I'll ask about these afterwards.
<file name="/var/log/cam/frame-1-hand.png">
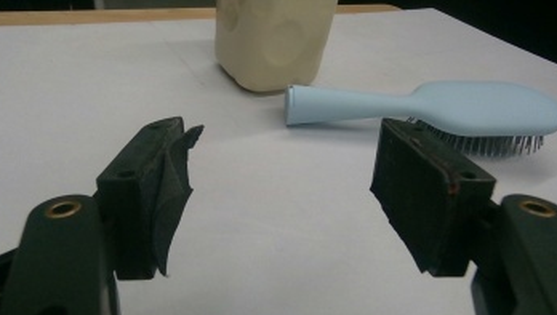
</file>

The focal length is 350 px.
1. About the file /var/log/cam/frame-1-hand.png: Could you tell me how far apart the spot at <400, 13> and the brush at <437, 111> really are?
About 405 mm
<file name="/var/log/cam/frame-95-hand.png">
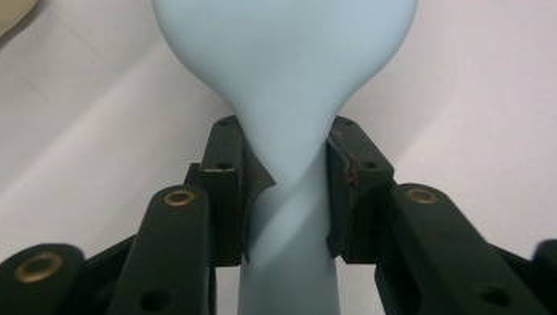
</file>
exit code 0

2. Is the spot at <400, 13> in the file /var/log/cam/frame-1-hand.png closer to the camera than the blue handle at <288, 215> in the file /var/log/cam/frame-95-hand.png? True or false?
False
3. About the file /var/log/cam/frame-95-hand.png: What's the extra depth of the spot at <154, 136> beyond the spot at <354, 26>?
About 61 mm
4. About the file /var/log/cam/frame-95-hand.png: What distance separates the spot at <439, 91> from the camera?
About 158 mm
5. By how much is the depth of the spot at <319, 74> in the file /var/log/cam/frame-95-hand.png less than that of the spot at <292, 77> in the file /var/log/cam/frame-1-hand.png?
212 mm
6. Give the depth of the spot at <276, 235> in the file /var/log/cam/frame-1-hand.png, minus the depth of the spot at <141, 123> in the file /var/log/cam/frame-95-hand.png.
42 mm
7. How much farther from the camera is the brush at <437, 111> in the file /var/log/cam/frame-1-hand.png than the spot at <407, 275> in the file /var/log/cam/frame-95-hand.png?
196 mm
